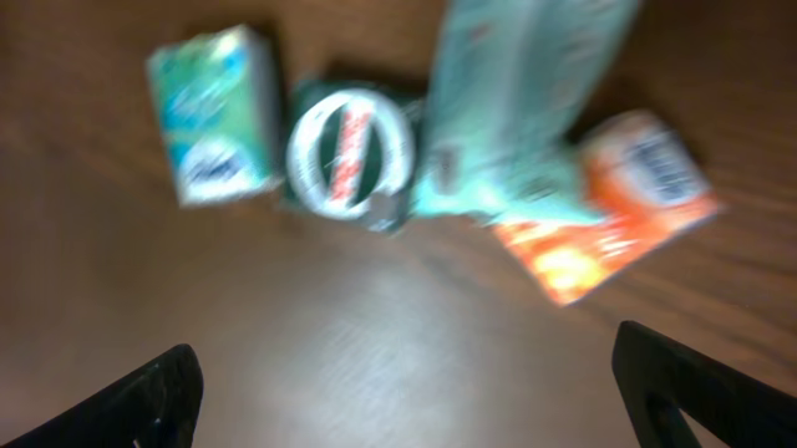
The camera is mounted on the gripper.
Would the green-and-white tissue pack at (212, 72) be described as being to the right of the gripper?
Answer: no
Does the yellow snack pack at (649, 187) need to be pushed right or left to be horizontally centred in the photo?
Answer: left
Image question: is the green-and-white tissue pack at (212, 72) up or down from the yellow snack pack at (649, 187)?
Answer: up
